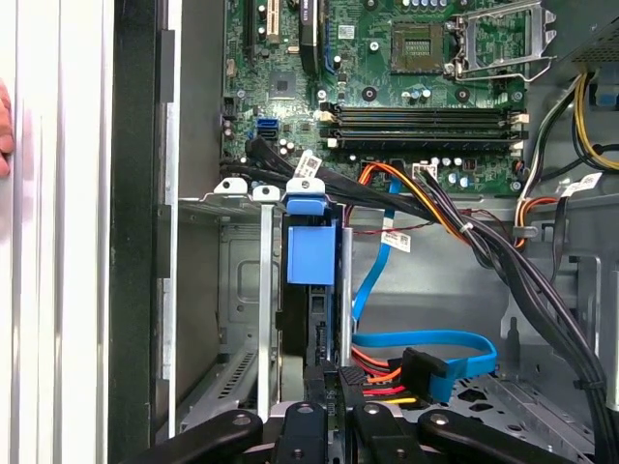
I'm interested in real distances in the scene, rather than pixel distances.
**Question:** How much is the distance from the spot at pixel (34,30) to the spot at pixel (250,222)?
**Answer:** 0.268 m

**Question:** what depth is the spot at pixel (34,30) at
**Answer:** 0.346 m

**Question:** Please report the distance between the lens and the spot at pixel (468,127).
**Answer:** 0.300 m

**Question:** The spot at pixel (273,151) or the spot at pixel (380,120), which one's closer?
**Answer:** the spot at pixel (273,151)

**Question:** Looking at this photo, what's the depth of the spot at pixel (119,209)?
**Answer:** 0.161 m

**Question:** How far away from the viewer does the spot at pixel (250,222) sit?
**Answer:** 0.325 m

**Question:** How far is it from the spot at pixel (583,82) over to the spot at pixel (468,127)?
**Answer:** 0.090 m

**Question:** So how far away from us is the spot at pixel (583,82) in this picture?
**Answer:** 0.289 m

